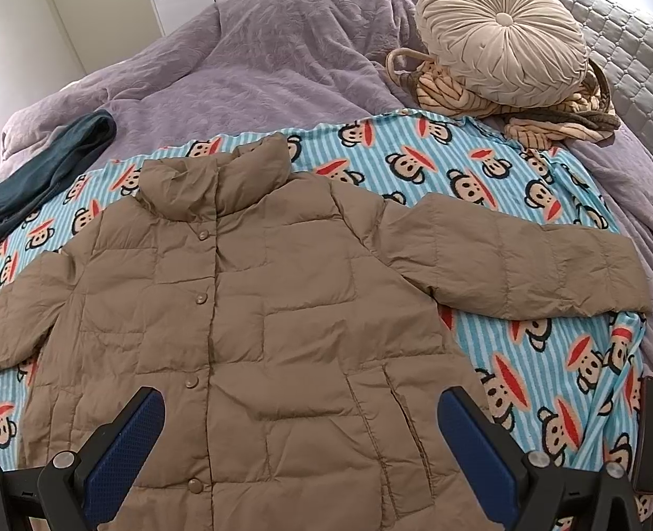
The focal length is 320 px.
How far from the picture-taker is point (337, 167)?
50.4 centimetres

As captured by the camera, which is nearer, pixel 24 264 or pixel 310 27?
pixel 24 264

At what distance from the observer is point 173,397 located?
0.884 ft

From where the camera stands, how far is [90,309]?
0.329 m

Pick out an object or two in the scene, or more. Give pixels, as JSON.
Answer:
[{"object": "round cushion", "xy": [503, 39]}]

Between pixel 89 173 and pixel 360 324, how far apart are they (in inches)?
24.49

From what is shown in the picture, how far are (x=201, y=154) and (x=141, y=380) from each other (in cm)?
40.6

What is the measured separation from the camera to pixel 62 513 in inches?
1.40

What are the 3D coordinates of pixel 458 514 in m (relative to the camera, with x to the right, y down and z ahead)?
(0.126, 0.217, 0.206)

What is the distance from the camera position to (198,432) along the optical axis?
249 mm

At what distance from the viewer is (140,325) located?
32.5 centimetres

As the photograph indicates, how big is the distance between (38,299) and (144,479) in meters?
0.313

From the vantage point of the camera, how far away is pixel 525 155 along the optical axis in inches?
19.88

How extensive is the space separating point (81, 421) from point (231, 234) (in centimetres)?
30.3

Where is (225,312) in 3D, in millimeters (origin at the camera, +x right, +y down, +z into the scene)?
(-110, 51, 337)

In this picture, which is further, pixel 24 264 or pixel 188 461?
pixel 24 264

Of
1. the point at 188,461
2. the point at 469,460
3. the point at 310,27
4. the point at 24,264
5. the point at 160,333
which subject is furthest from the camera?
the point at 310,27

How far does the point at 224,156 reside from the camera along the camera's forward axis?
456 millimetres
